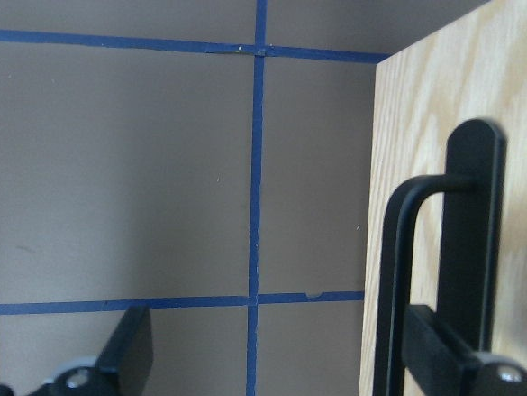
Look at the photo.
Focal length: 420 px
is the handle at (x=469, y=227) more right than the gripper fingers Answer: yep
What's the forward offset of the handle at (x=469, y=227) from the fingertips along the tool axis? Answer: 5.5 cm
